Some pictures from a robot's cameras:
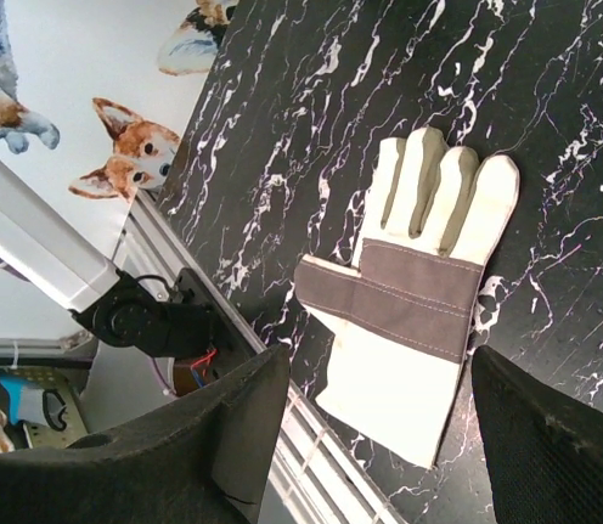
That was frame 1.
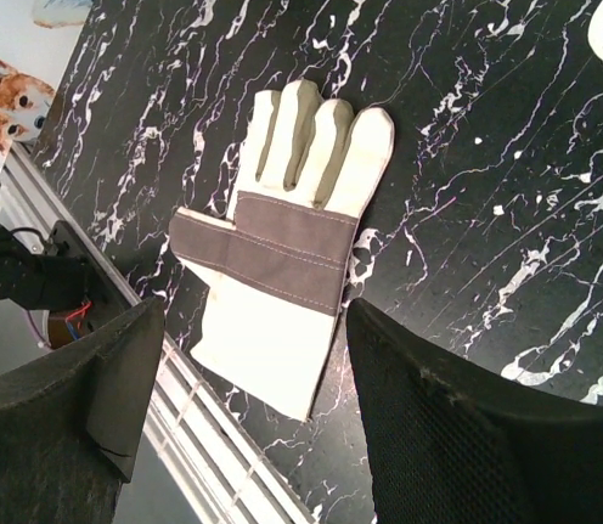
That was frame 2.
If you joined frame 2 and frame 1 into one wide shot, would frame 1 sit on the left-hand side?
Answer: Yes.
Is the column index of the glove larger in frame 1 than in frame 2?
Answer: Yes.
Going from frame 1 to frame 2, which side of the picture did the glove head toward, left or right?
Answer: Left.
